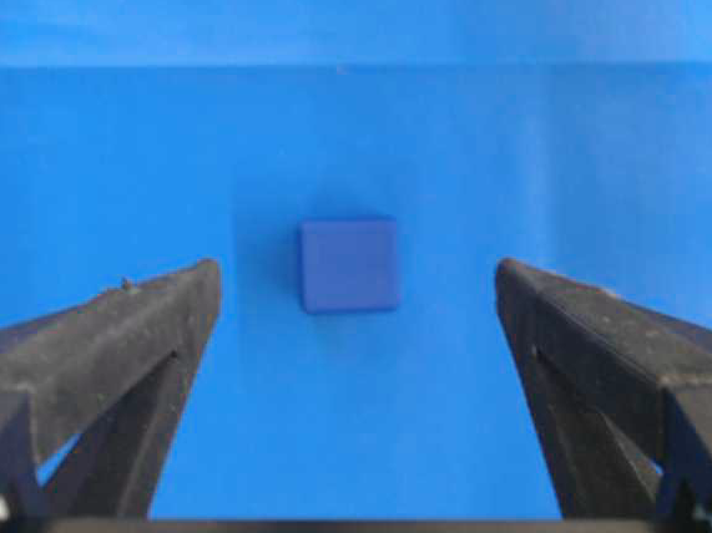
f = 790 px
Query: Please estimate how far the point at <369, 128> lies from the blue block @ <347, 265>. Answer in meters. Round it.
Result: roughly 0.07 m
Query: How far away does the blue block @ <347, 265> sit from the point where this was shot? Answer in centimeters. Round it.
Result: roughly 31 cm
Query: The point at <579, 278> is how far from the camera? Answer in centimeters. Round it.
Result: roughly 35 cm
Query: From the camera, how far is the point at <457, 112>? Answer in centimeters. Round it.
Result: roughly 34 cm
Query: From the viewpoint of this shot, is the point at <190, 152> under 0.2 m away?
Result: no
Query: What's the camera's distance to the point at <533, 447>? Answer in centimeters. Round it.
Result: roughly 36 cm
